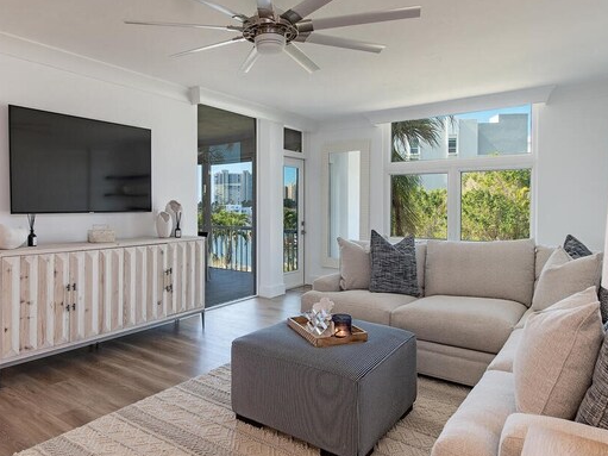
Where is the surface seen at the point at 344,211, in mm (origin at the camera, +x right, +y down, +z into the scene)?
(603, -258, 6472)

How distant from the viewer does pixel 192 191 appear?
15.5 feet

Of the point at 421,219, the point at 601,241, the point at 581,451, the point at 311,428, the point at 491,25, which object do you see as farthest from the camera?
the point at 421,219

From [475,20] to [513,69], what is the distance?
1395mm

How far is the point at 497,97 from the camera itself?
5.02m

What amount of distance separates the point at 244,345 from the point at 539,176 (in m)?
4.20

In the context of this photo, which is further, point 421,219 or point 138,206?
point 421,219

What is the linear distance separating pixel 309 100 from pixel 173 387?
12.0 ft

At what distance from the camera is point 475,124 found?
546 cm

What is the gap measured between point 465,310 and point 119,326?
2708 mm

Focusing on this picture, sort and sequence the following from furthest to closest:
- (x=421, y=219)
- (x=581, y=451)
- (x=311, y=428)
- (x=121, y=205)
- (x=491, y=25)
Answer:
(x=421, y=219), (x=121, y=205), (x=491, y=25), (x=311, y=428), (x=581, y=451)

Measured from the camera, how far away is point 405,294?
3.69m

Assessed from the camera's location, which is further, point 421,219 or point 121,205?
point 421,219

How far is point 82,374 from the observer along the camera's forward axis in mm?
3061

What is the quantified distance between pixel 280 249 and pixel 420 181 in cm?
213

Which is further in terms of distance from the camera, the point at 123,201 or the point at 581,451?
the point at 123,201

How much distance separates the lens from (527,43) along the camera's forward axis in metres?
3.43

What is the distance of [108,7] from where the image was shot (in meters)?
2.61

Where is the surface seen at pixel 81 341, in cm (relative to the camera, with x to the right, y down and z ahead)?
(-172, 87, 319)

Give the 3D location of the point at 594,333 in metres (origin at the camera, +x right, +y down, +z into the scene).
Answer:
(0.92, 0.34, 1.43)

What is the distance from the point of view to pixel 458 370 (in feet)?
9.85

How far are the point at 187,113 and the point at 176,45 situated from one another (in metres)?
1.36

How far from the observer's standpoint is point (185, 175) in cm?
463
